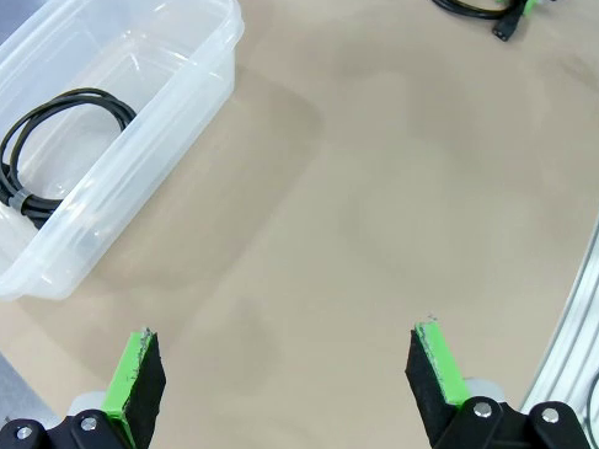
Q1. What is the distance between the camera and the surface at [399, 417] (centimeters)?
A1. Roughly 34.3 cm

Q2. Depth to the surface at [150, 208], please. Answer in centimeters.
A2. Roughly 41.0 cm

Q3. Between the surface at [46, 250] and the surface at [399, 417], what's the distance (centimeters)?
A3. Roughly 30.7 cm

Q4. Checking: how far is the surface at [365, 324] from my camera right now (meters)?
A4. Roughly 0.371 m

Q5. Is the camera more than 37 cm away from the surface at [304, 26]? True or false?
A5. True

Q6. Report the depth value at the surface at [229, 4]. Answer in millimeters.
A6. Roughly 357 mm

